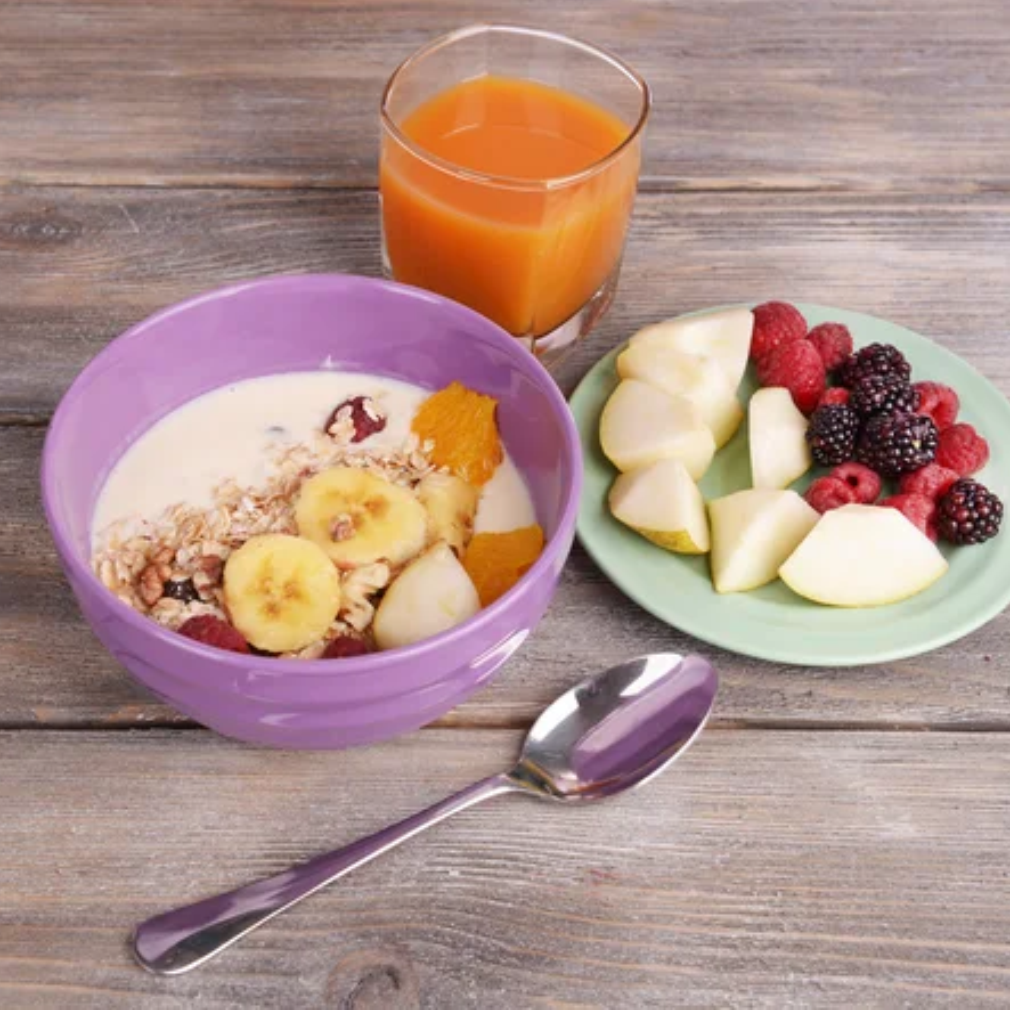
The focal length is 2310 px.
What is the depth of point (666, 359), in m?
0.70
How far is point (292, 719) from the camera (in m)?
0.58
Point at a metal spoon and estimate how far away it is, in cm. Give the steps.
Position in the image: (548, 764)
Opposite edges: (142, 960), (717, 678)
Apparent span = √((717 - 142)² + (960 - 678)²) = 640 px
Physical span ≈ 17.2 cm
Depth = focal length · physical span / apparent span = 2310 · 17.2 / 640 = 62.1 cm
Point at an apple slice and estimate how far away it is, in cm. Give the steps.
Position in the image: (862, 559)
Opposite edges: (783, 566), (940, 555)
Apparent span = √((940 - 783)² + (566 - 555)²) = 157 px
Physical span ≈ 4.4 cm
Depth = focal length · physical span / apparent span = 2310 · 4.4 / 157 = 64.7 cm
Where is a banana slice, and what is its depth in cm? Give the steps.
Position in the image: (361, 518)
Opposite edges: (297, 500), (425, 536)
Apparent span = √((425 - 297)² + (536 - 500)²) = 133 px
Physical span ≈ 3.6 cm
Depth = focal length · physical span / apparent span = 2310 · 3.6 / 133 = 62.5 cm
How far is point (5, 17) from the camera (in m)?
0.88
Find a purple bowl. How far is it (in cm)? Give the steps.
Position in the image: (274, 349)
Opposite edges: (64, 395), (552, 591)
Apparent span = √((552 - 64)² + (591 - 395)²) = 526 px
Physical span ≈ 14.6 cm
Depth = focal length · physical span / apparent span = 2310 · 14.6 / 526 = 64.1 cm
